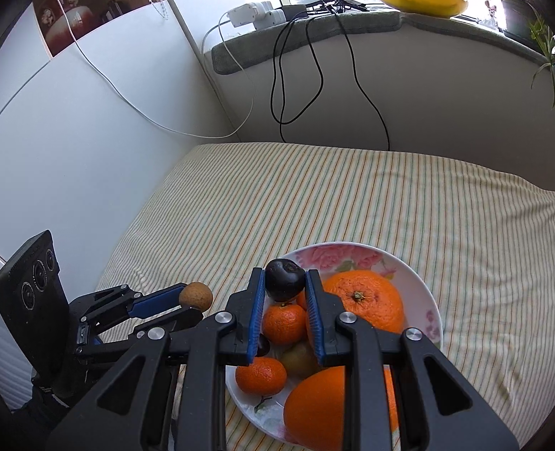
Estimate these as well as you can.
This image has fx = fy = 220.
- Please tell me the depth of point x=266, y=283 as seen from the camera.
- About 11.7 cm.
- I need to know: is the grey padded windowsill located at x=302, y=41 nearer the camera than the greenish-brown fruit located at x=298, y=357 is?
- No.
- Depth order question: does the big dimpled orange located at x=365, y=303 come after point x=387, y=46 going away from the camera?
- No.
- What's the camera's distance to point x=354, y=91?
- About 33.3 cm.
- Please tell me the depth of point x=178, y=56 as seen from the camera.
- About 36.3 cm.
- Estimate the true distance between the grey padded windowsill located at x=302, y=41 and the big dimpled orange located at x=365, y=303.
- About 40.9 cm.
